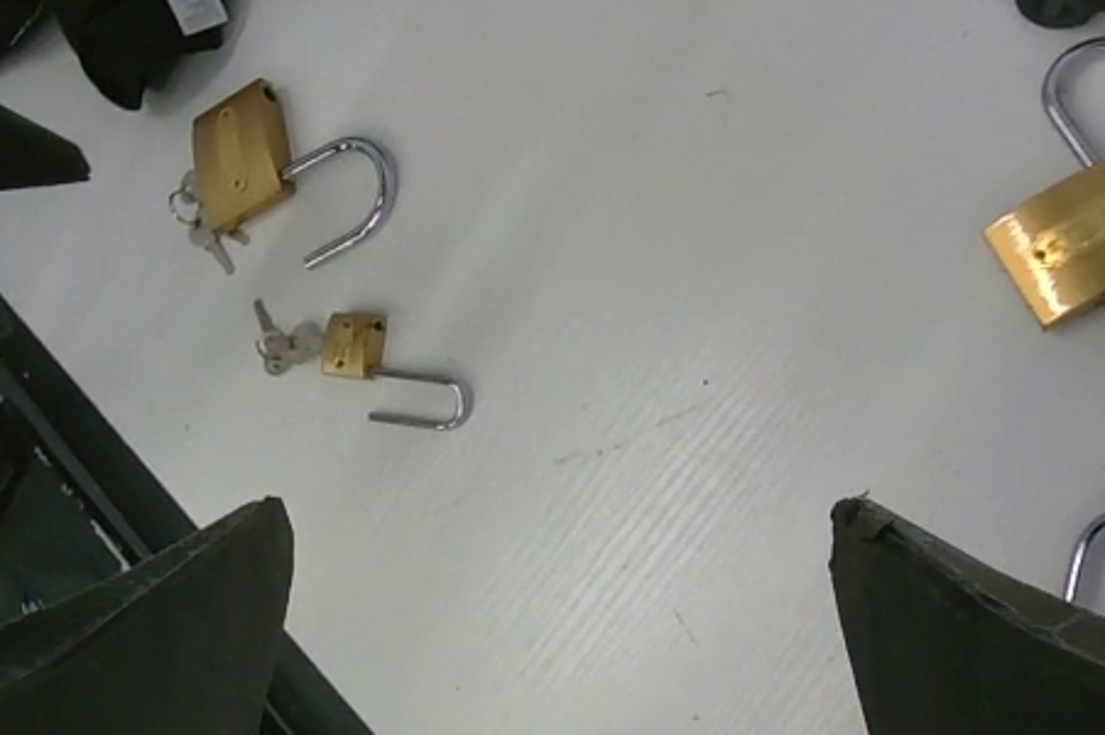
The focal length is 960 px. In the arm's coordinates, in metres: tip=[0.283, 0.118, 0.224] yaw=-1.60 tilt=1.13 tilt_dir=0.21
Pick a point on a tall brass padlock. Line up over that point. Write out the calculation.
Tall brass padlock: pixel (1091, 236)
Where the gripper would land: (835, 558)
Offset right in the picture ~ 0.089 m
Offset up in the picture ~ 0.100 m
Picture right, in the arm's axes = (cos(yaw), sin(yaw)) = (cos(-1.60), sin(-1.60)) = (-0.029, -1.000)
Picture up, in the arm's axes = (-sin(yaw), cos(yaw)) = (1.000, -0.029)
Move = offset right * picture right + offset up * picture up = 0.089 * (-0.029, -1.000) + 0.100 * (1.000, -0.029) = (0.097, -0.092) m
New position = tip + move = (0.283, 0.118) + (0.097, -0.092) = (0.380, 0.026) m
Distance to move = sqrt(0.097**2 + (-0.092)**2) = 0.134 m
Lined up already (within 0.02 m)? 0.134 >= 0.02, so no
